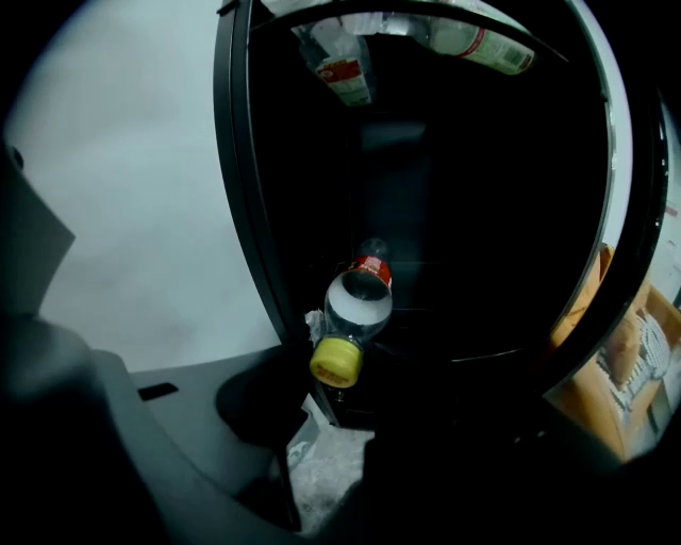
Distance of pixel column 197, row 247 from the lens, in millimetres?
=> 331 millimetres
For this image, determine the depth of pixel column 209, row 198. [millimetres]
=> 350 millimetres
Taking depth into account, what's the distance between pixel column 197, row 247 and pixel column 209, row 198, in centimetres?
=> 14.0 centimetres
